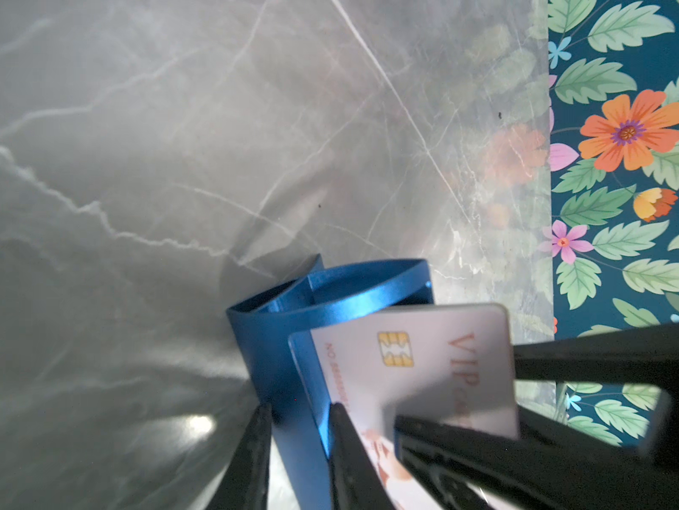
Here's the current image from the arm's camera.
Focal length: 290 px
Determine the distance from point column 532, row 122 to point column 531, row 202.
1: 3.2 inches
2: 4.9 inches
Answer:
1
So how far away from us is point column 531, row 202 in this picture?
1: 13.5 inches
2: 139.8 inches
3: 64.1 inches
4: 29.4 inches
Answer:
1
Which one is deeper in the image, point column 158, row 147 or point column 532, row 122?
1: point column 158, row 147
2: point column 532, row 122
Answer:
2
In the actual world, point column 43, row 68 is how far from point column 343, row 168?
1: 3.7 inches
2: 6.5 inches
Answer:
1
